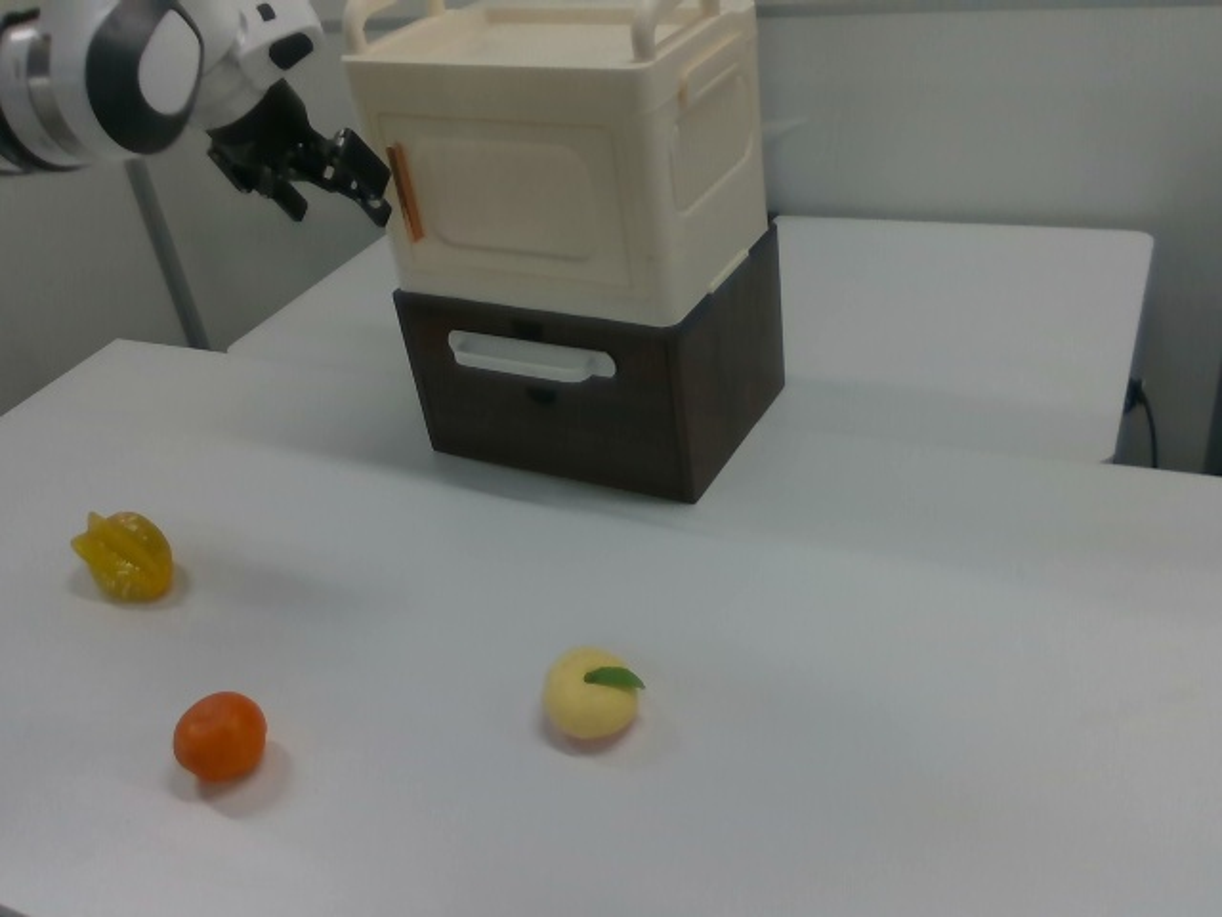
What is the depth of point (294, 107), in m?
0.918
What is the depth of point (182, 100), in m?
0.774
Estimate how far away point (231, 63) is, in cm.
84.3
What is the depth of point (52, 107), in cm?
74.2
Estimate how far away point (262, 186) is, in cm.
99.7
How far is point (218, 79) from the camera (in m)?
0.843
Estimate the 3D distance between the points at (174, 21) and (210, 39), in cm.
5.9
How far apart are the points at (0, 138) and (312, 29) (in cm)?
23.1
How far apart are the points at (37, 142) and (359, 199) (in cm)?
27.4
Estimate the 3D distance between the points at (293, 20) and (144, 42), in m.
0.147
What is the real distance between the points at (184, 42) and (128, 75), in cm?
5.5
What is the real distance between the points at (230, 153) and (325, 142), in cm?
7.5
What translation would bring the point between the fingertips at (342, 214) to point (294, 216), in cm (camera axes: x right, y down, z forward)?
-4.5, 0.0, 0.8
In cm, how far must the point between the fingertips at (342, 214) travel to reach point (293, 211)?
4.6
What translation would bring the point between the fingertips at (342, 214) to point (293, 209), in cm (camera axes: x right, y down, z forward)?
-4.6, -0.6, 0.4
